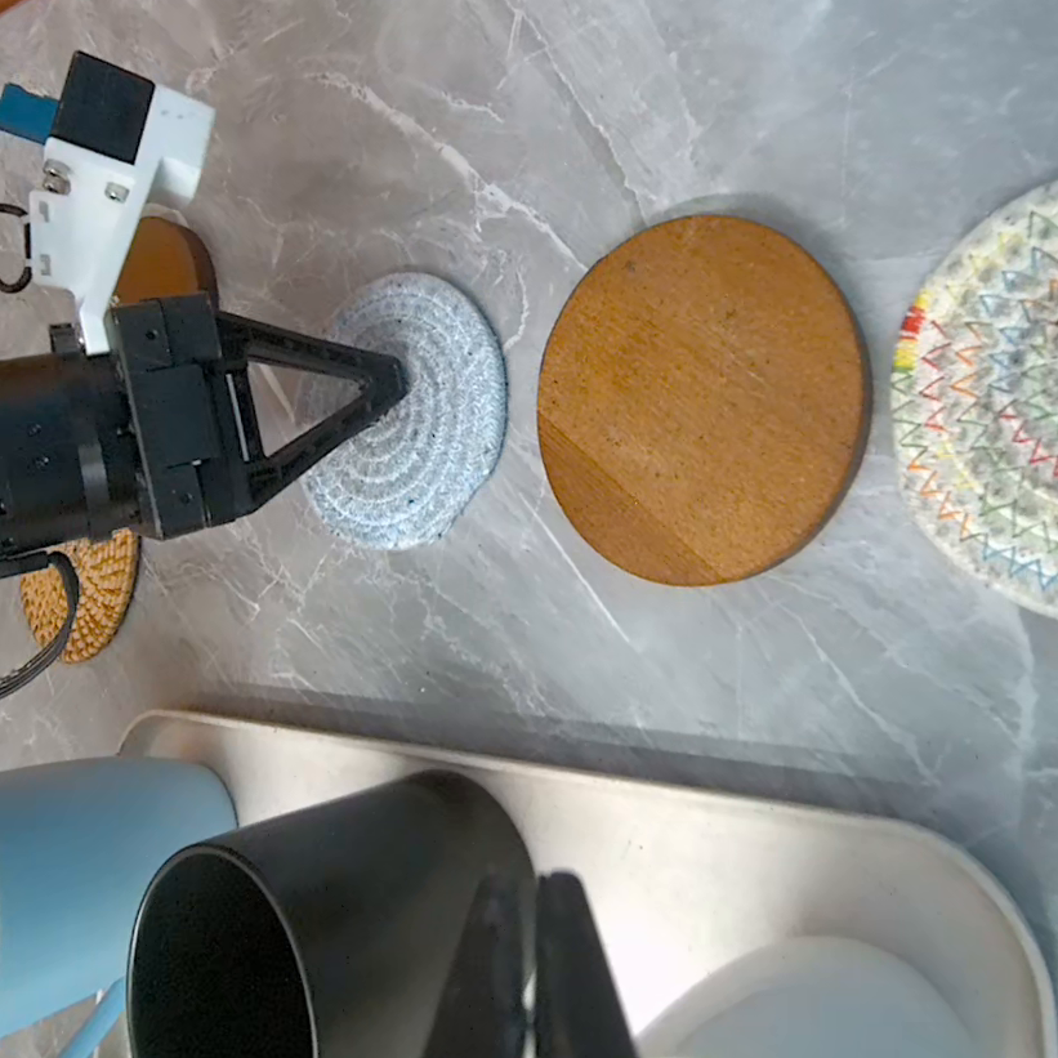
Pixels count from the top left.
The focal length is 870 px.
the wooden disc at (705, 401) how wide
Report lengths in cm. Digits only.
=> 10.7
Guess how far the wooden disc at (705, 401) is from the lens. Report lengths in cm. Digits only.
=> 26.6
